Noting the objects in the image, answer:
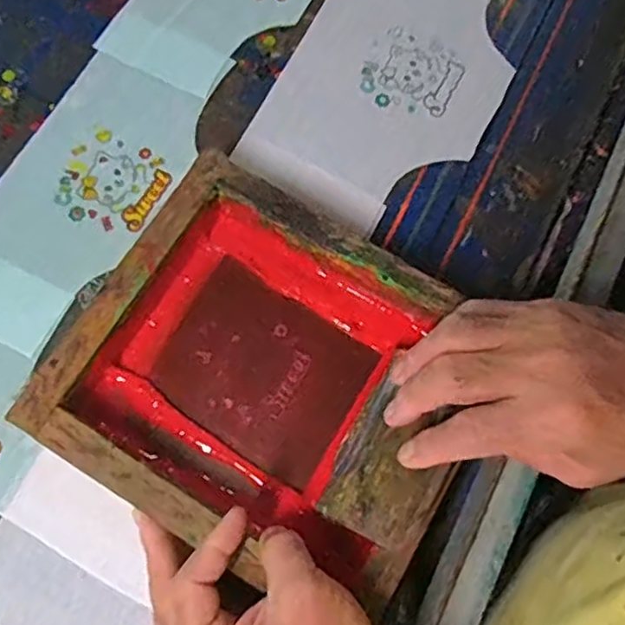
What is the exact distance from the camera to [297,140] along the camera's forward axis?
0.535 m

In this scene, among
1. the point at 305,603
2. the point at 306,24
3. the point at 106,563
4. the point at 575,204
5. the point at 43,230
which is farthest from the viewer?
the point at 575,204

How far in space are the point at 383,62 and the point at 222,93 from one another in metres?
0.139

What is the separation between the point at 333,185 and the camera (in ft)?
1.712

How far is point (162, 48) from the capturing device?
56.0cm

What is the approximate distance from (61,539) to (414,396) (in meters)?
0.259

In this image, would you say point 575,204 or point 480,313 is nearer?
point 480,313

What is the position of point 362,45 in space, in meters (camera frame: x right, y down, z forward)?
(0.042, -0.228, 0.563)

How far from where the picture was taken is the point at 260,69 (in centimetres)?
55.3

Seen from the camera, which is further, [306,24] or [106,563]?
[306,24]

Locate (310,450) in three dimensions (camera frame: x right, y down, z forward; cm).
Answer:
(-0.2, 9.6, 46.1)

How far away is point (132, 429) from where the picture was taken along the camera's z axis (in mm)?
450

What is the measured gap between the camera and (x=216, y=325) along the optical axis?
0.484 m

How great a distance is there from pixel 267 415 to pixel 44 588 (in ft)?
0.595

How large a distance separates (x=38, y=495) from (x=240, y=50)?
15.16 inches

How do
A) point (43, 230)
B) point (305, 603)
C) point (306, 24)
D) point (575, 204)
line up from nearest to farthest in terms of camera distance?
1. point (305, 603)
2. point (43, 230)
3. point (306, 24)
4. point (575, 204)

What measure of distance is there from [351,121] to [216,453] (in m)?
0.287

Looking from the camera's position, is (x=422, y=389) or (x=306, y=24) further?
(x=306, y=24)

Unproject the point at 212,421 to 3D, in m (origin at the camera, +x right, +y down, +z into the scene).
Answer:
(-0.070, 0.076, 0.462)

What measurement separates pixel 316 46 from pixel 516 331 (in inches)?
13.28

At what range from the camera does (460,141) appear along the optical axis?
1.767 ft

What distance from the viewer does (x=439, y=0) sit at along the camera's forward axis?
1.908ft

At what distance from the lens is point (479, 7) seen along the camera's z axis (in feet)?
1.907
